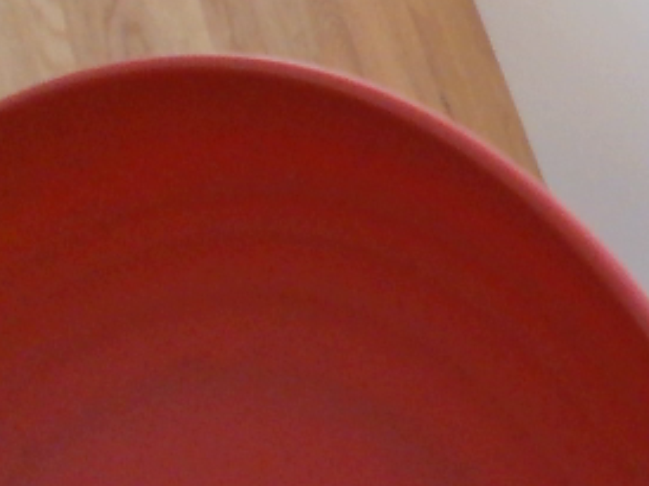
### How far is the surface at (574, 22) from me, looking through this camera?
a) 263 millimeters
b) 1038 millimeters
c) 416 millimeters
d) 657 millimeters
b) 1038 millimeters

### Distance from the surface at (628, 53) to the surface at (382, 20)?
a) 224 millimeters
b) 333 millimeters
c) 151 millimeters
a) 224 millimeters

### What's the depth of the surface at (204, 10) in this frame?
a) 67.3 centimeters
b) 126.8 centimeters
a) 67.3 centimeters

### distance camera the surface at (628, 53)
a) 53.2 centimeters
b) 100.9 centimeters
b) 100.9 centimeters

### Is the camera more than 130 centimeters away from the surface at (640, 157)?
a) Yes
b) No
b) No

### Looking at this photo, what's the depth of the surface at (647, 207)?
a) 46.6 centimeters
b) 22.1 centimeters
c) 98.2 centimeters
c) 98.2 centimeters

